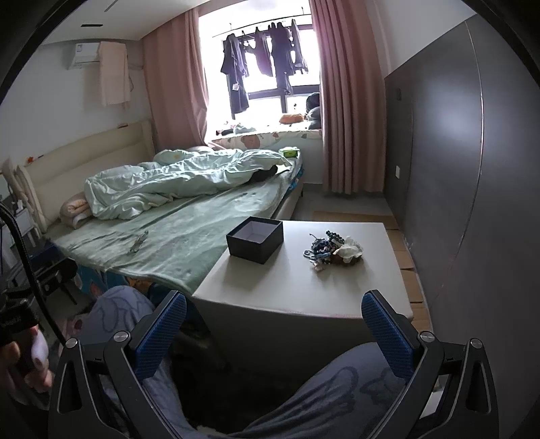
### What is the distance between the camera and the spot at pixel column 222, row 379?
approx. 58.0 cm

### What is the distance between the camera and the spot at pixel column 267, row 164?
approx. 111.4 cm

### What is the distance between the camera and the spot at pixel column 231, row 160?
approx. 147.1 cm

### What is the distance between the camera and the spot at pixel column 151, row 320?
approx. 7.5 cm

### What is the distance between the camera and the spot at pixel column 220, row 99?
approx. 247.9 cm

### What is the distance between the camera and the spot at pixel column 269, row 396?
approx. 51.9 cm

